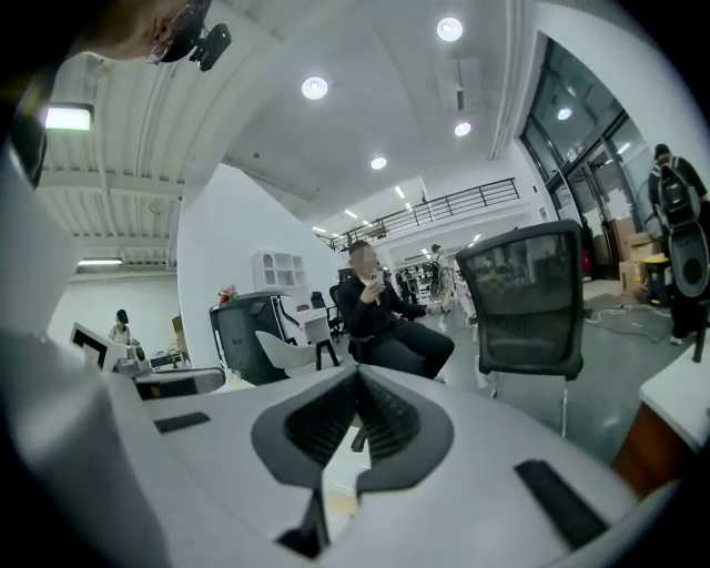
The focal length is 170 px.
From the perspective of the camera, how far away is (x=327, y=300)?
4234 millimetres

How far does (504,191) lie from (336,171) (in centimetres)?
627.2

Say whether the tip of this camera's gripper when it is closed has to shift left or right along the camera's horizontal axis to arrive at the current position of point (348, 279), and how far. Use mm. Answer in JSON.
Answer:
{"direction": "left", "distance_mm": 84}

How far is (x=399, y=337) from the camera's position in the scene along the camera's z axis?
1.113 m

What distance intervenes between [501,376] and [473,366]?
37.8cm

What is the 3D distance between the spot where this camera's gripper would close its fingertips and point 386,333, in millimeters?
1066

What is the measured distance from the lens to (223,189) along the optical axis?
2205 mm

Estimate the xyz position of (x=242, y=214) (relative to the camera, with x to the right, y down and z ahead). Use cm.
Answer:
(-213.7, -126.3, 252.8)

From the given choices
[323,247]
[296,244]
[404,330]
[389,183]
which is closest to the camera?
[404,330]

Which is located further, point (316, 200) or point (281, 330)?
point (316, 200)

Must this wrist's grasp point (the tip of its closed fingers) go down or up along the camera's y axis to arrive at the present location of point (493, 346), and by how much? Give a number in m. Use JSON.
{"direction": "down", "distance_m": 0.247}

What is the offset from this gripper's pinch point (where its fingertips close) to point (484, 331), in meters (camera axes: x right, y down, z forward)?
(0.614, 0.177, 0.599)

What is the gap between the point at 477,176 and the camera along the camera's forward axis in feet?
15.806

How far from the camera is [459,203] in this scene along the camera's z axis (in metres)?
5.182

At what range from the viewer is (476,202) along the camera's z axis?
16.176ft

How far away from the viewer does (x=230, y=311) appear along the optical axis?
1180mm

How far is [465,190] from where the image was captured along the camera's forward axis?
5.015 meters

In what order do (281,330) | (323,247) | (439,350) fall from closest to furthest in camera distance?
(439,350), (281,330), (323,247)

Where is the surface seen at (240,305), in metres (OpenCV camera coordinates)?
(-0.956, 0.166, 1.156)

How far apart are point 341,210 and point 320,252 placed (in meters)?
4.387

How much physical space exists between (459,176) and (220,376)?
7.599 m

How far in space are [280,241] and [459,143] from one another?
22.486ft

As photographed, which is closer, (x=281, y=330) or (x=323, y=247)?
(x=281, y=330)

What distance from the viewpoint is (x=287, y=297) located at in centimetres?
162.0

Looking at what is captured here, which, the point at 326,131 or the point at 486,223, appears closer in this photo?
the point at 326,131

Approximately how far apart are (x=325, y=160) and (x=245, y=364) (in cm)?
671.9

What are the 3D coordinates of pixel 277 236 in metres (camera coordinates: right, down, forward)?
(-1.731, -0.997, 3.216)
